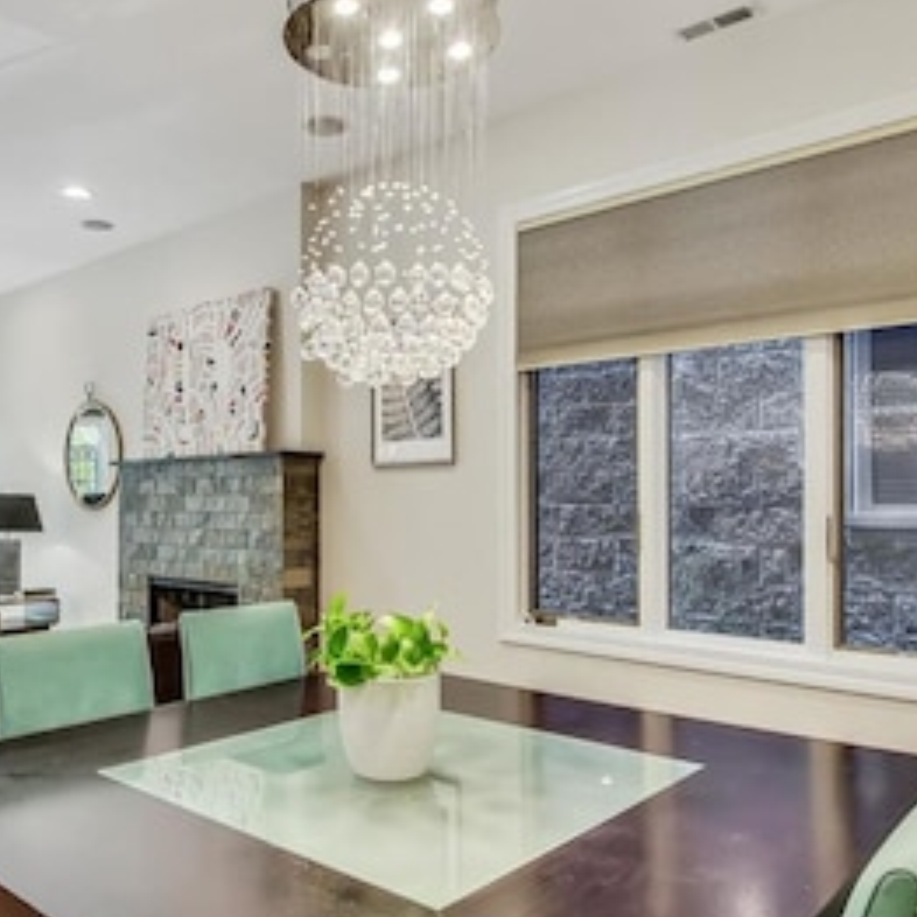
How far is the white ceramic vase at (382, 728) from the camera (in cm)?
177.8
